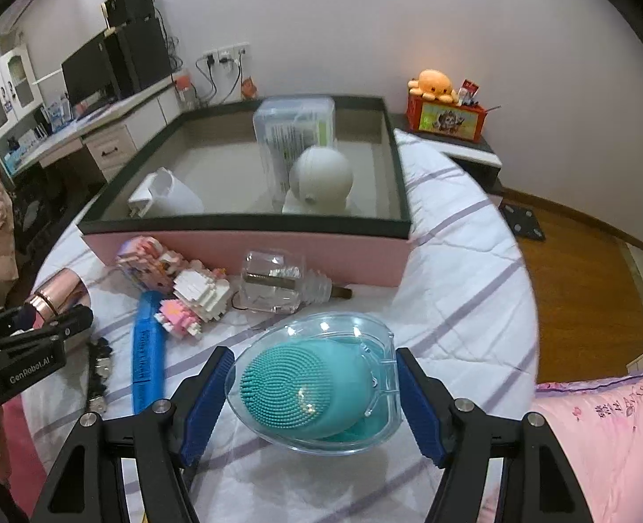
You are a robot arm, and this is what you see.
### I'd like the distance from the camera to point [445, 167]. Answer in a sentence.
Point [445, 167] appears at a camera distance of 0.281 m.

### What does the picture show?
Black gripper jaws with blue pads are around a clear case holding a teal bristled item, on a round table with a box and other small objects.

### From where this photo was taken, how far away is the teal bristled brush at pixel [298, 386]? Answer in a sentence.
Looking through the camera, the teal bristled brush at pixel [298, 386] is about 0.085 m away.

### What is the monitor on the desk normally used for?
It is normally used for displaying images from a computer.

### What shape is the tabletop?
The tabletop is round.

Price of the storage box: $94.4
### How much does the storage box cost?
The storage box costs $94.4.

